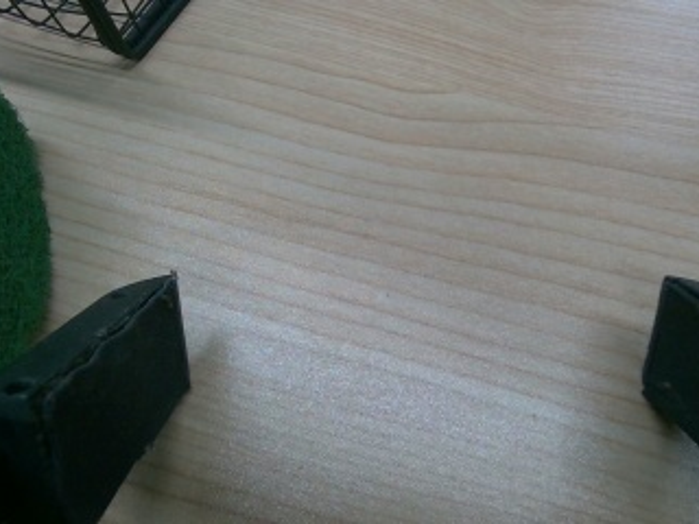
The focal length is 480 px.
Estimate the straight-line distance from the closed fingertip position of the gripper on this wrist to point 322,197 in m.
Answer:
0.031

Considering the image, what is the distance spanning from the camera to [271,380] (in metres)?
0.097

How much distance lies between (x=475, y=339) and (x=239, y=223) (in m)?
0.060

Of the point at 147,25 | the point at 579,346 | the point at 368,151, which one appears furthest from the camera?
the point at 147,25

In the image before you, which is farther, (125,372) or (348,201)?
(348,201)

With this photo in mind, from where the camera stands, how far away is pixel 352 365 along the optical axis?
3.82 inches

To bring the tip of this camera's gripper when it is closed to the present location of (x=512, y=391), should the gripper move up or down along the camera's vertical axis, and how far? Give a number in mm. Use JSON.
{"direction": "down", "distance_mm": 19}

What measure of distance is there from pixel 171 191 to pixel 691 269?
0.123m

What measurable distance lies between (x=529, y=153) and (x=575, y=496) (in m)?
0.078

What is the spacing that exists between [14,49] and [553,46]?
0.160m

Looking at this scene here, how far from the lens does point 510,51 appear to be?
0.445ft

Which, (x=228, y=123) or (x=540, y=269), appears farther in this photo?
(x=228, y=123)

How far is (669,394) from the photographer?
7.6 centimetres

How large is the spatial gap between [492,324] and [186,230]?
0.240ft

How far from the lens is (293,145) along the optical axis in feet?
0.405

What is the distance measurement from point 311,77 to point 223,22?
0.122 feet

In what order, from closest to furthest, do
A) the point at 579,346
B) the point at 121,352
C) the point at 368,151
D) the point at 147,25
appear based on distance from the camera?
1. the point at 121,352
2. the point at 579,346
3. the point at 368,151
4. the point at 147,25

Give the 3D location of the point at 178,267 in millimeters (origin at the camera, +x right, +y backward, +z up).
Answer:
(-39, -110, -1)

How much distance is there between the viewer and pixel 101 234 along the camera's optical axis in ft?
0.376

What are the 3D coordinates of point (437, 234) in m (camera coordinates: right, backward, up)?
(0.021, -0.110, 0.006)

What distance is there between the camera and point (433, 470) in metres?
0.087

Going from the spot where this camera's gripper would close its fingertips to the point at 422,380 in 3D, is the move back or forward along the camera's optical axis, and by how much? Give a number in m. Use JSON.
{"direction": "back", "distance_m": 0.017}

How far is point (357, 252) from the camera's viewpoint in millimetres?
109

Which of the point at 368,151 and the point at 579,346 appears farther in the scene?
the point at 368,151

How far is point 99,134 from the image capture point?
12.9cm

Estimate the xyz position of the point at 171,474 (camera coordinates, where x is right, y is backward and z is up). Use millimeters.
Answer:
(-33, -90, -40)

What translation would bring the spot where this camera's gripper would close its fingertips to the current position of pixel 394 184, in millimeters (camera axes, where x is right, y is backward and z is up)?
(-3, -5, 25)
